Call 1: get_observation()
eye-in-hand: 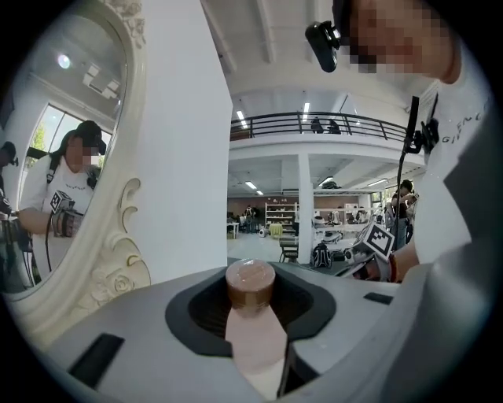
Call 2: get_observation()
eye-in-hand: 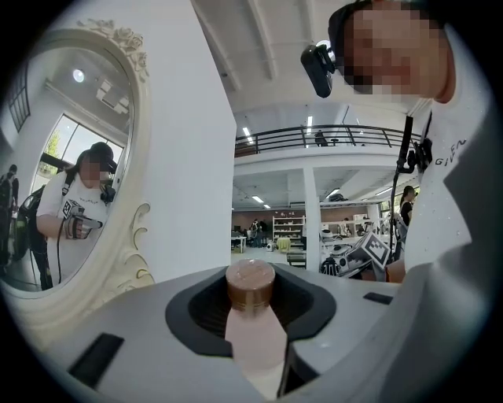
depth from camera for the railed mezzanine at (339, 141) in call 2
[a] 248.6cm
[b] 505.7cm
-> a
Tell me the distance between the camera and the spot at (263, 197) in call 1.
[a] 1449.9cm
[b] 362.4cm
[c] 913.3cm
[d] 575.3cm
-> d
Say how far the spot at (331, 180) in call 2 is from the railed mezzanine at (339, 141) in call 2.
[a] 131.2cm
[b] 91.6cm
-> a
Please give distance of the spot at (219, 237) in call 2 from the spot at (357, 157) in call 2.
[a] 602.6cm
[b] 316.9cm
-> b
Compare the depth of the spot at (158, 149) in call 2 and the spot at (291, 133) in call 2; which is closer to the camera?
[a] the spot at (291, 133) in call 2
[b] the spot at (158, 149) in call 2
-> b
